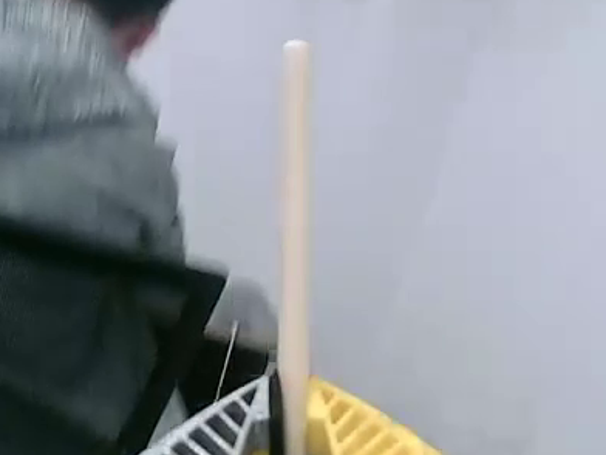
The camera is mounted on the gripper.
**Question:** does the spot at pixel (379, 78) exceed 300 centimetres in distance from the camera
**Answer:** nope

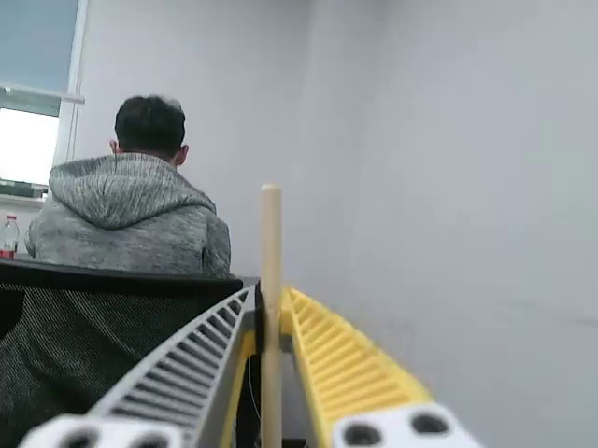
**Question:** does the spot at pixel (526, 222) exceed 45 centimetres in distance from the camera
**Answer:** yep

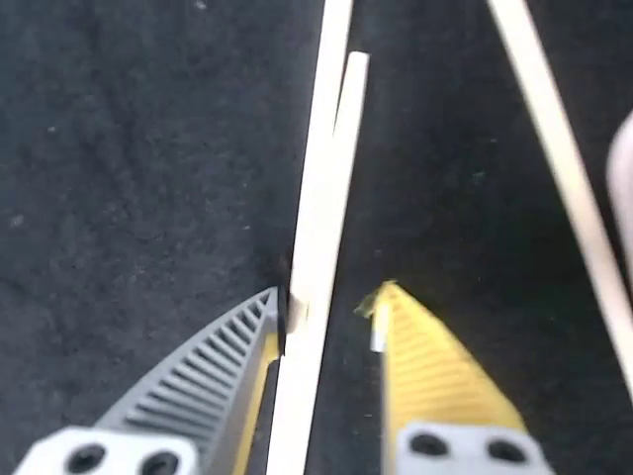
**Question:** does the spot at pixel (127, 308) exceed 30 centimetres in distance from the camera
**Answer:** nope

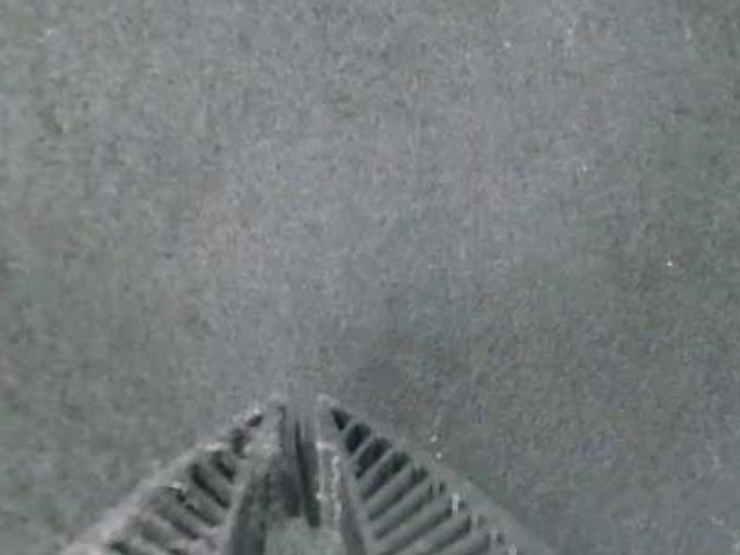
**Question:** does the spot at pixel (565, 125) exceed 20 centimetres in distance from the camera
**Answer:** nope

